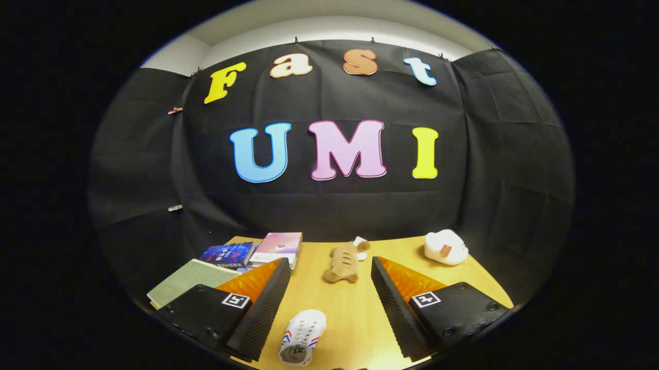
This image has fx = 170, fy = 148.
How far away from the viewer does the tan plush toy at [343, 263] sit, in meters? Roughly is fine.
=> 0.49
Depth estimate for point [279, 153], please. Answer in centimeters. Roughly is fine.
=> 75
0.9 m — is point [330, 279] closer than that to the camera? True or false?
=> True
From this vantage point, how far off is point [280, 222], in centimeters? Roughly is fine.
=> 82
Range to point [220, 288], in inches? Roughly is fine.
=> 3
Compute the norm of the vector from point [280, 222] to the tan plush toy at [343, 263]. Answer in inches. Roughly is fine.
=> 18
